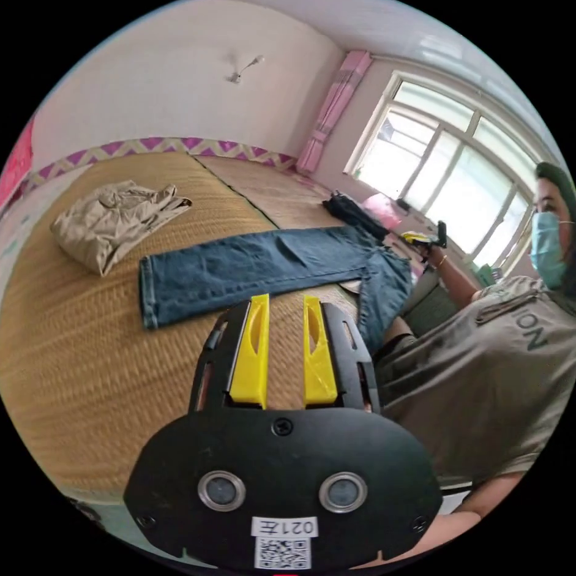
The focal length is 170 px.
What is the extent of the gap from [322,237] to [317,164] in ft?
7.617

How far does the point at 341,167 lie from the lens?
2109 millimetres

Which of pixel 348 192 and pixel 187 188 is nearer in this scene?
pixel 187 188

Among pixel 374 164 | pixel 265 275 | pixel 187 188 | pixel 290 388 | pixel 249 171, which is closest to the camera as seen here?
pixel 290 388

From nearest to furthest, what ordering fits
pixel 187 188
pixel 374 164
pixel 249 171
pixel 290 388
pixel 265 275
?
pixel 290 388
pixel 265 275
pixel 187 188
pixel 249 171
pixel 374 164

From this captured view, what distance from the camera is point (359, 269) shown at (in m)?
0.686

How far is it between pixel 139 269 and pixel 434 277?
236.1cm

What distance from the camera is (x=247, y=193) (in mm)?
906

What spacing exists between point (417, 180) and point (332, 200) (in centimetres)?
153.6

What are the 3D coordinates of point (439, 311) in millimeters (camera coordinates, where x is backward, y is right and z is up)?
(-1524, 1755, -256)

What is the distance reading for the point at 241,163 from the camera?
1701mm

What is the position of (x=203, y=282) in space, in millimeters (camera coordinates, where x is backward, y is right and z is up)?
(-365, -191, 14)

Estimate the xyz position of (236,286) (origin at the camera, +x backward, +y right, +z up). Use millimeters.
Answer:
(-393, -120, 5)

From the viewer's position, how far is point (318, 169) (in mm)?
2347

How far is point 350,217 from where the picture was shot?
1153 mm

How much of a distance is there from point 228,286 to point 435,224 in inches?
94.88

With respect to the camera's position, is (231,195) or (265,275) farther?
(231,195)

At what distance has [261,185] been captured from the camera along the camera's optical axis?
1.136 m

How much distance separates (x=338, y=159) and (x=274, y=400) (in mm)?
2884

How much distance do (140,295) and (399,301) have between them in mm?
898

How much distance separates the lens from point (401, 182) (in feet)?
5.838

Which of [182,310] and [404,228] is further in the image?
[404,228]

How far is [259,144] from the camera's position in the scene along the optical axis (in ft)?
6.491
